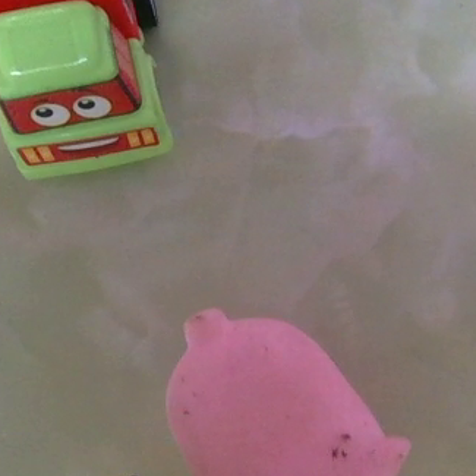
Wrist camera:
(1) To drag a cursor across this photo from the pink pig toy to the green-and-red toy truck, which way would you move the mouse, left or right?
Solution: left
(2) Looking through the back of a transparency of this image, is the pink pig toy on the right or left of the green-and-red toy truck?
Solution: left
